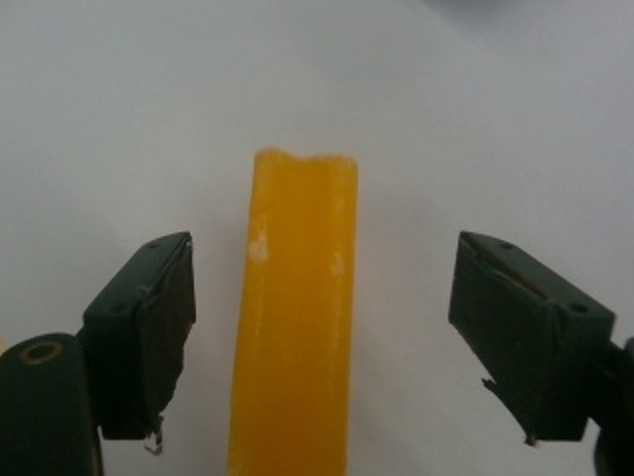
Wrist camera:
Query: Give a pixel on an orange block, and its distance along the optical axis in inches.
Result: (297, 319), 4.2 in
